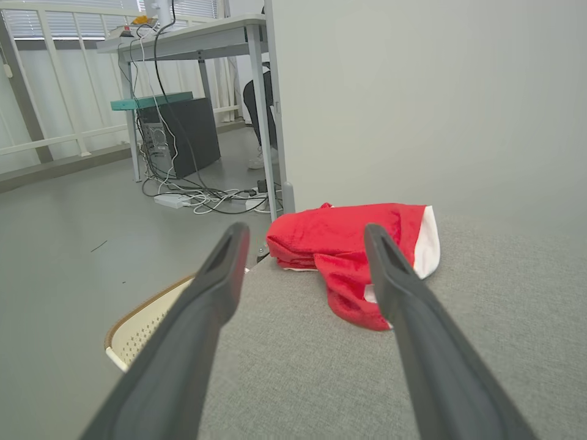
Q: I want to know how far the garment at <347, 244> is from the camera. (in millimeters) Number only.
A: 344
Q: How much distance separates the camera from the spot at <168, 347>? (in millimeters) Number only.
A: 64
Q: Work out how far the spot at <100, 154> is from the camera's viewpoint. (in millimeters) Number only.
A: 2462
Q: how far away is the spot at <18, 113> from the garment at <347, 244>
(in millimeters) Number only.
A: 2714
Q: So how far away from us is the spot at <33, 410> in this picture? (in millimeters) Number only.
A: 656
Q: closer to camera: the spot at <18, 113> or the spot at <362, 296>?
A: spot at <362, 296>
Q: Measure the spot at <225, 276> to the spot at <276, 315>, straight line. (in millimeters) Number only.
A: 243
